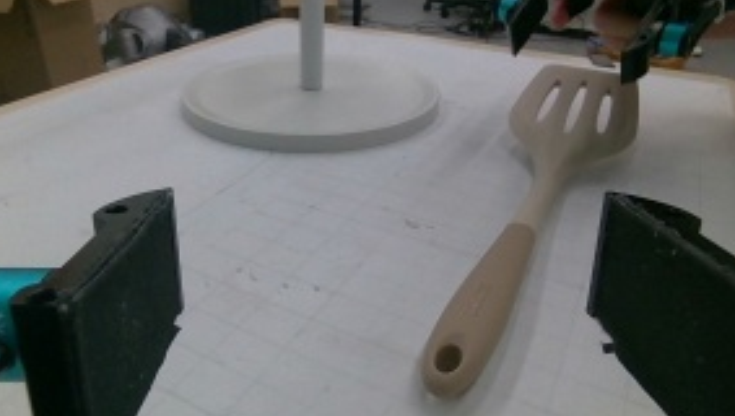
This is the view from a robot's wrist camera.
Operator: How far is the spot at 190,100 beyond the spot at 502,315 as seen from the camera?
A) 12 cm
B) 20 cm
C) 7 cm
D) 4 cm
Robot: B) 20 cm
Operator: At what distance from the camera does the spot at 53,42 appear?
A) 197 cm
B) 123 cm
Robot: A) 197 cm
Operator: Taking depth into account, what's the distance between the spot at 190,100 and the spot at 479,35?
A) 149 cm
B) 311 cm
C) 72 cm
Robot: B) 311 cm
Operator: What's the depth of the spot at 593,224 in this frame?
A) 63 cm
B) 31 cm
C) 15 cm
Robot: B) 31 cm
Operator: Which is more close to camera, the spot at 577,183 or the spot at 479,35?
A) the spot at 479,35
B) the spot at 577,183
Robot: B) the spot at 577,183
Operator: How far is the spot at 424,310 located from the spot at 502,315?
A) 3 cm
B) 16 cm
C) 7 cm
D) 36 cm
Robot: A) 3 cm
